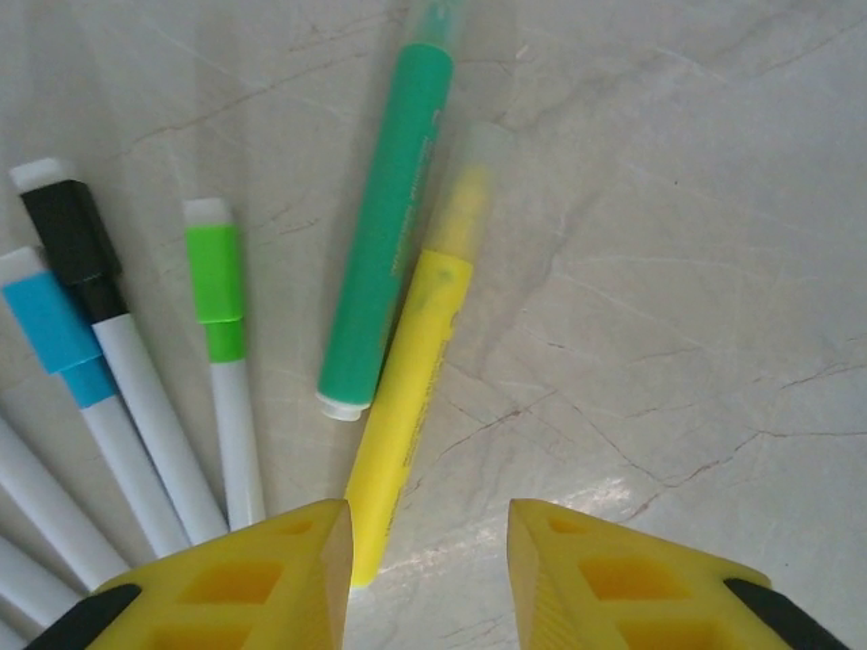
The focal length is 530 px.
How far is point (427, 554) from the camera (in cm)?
16.1
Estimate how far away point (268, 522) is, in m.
0.080
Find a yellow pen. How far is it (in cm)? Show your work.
Pixel: (443, 270)
Edges: (392, 345), (440, 360)
Size in the image = √((440 − 392)² + (360 − 345)²) = 50 px
Real size ≈ 1.3 cm
Depth = focal length × real size ÷ size in the image = 530 × 1.3 ÷ 50 = 13.8 cm
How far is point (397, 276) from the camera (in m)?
0.140
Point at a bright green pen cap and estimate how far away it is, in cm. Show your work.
Pixel: (212, 233)
Edges: (207, 200), (226, 362)
Size in the image = √((226 − 207)² + (362 − 200)²) = 163 px
Real size ≈ 4.2 cm
Depth = focal length × real size ÷ size in the image = 530 × 4.2 ÷ 163 = 13.7 cm
